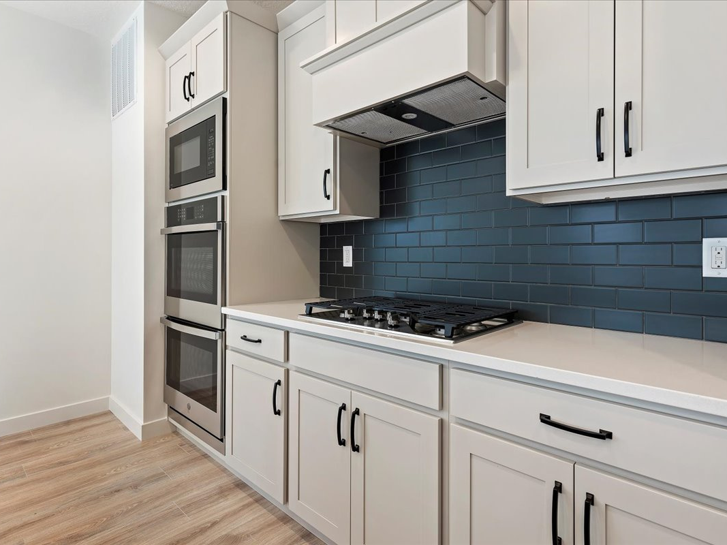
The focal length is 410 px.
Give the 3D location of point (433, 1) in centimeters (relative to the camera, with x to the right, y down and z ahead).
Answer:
(24, -92, 138)

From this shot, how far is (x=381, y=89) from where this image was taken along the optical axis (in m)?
1.57

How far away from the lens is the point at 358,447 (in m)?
1.45

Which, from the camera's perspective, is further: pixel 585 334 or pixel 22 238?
pixel 22 238

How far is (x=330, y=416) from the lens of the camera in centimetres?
157

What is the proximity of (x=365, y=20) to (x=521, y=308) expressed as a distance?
4.38 feet

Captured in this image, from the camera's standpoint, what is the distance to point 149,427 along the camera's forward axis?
2.71 m

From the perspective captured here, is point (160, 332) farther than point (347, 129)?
Yes

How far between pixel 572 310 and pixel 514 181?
578mm

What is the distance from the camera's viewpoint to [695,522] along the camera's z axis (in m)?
0.80

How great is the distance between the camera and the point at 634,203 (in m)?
1.39

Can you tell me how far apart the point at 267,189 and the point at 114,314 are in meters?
1.76

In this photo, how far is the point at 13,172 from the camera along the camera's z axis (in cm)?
281

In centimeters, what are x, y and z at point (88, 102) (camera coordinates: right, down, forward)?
(-203, -126, 310)

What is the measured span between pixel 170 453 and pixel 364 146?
215 cm

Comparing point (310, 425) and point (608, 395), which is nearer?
point (608, 395)

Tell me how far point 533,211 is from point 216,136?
1686mm

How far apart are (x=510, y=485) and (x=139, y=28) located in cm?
328

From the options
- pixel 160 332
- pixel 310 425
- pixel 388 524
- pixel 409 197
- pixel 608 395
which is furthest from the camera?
pixel 160 332

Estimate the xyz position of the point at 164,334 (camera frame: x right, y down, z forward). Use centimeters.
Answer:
(-133, 41, 278)

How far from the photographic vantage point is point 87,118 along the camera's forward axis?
3.09 meters

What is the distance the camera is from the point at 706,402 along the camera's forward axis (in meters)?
0.76

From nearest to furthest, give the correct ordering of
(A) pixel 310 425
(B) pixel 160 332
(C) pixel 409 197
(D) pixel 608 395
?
(D) pixel 608 395 < (A) pixel 310 425 < (C) pixel 409 197 < (B) pixel 160 332
